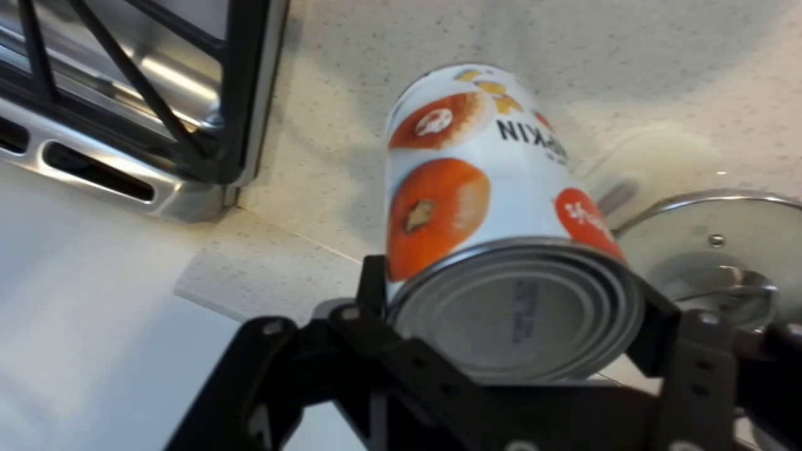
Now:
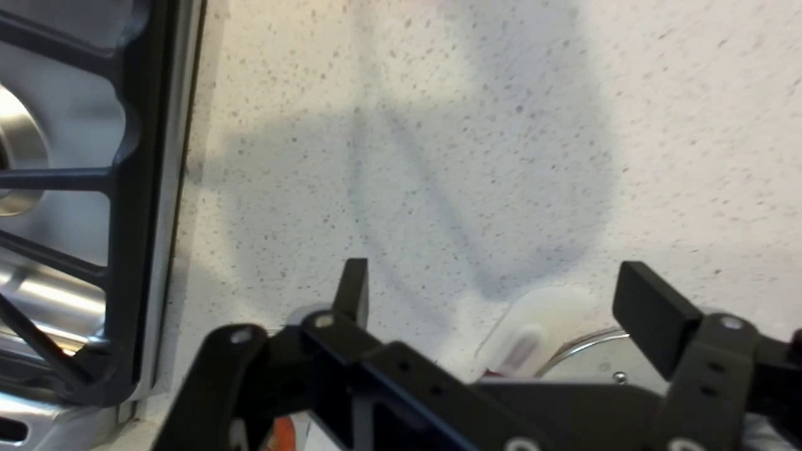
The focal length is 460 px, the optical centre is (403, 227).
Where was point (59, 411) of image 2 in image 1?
[178, 181]
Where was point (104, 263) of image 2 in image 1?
[222, 37]
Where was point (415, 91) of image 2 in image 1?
out of view
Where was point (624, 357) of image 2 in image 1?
[725, 222]
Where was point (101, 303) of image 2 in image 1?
[214, 88]
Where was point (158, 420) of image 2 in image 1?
[256, 210]
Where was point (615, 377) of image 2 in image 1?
[711, 239]
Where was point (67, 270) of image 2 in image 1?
[190, 37]
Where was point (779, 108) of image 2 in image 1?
out of view
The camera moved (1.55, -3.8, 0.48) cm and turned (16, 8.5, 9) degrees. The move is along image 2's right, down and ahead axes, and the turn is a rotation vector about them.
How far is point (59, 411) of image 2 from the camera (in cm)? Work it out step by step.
Match in image 1: (178, 181)
Lens distortion: small
With the camera's turn undone = (178, 181) rotated by (-16, -8.5, -9) degrees = (85, 358)
Disparity in y = 358 - 411 = -53 px
Pixels from centre = 358 - 227 = 131 px
Depth = (focal length * move down - pixels from centre * move ahead) / disparity = (460 * (-3.8) - 131 * 0.48) / (-53) = (-1748 - 62.88) / (-53) = -1810.88 / (-53) = 34.2 cm
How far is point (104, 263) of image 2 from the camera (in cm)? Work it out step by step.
Match in image 1: (222, 37)
Lens distortion: small
With the camera's turn undone = (222, 37) rotated by (-16, -8.5, -9) degrees = (134, 202)
Disparity in y = 202 - 263 = -61 px
Pixels from centre = 202 - 227 = -25 px
Depth = (focal length * move down - pixels from centre * move ahead) / disparity = (460 * (-3.8) - (-25) * 0.48) / (-61) = (-1748 - (-12)) / (-61) = -1736 / (-61) = 28.5 cm
